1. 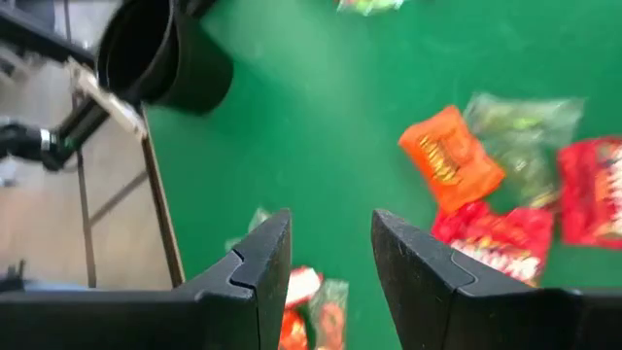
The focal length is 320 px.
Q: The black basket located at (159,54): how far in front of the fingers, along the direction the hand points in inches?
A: About 10.4 in
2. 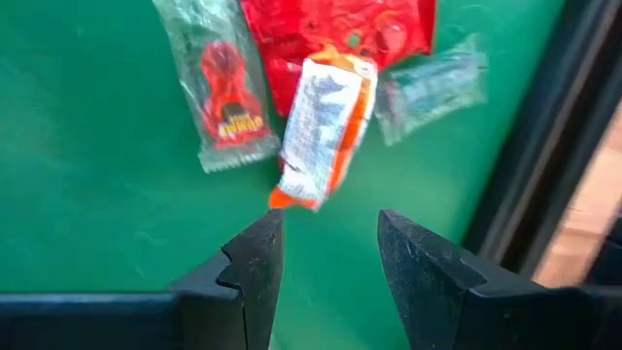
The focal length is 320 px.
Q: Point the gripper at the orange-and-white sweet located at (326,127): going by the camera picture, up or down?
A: Up
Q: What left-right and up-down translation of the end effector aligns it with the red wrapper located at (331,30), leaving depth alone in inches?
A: Left 0.0 in; up 2.6 in
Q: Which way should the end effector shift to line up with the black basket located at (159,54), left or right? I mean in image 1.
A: Left
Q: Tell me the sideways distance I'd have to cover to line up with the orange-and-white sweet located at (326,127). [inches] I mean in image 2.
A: Left 0.1 in
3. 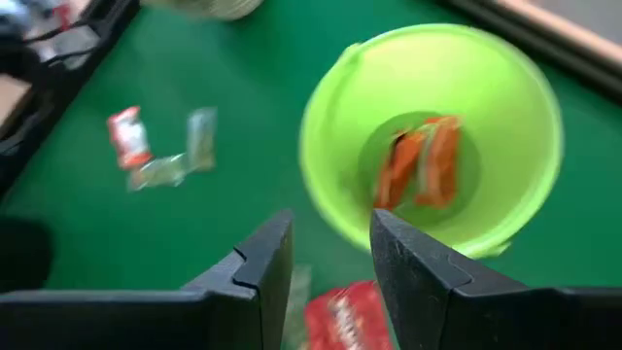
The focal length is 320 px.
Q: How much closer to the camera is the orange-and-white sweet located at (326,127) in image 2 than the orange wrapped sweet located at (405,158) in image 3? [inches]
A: 4.9 in
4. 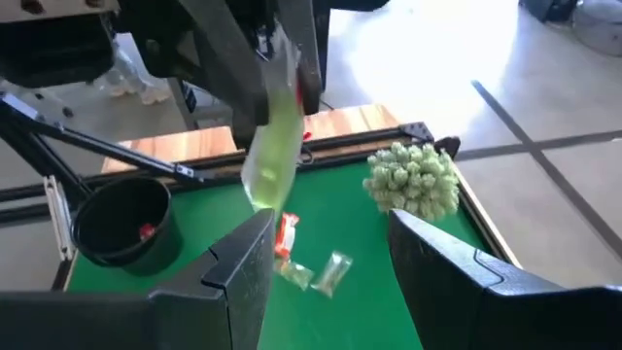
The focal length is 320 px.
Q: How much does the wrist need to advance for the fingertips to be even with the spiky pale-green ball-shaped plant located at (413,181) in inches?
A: About 14.1 in
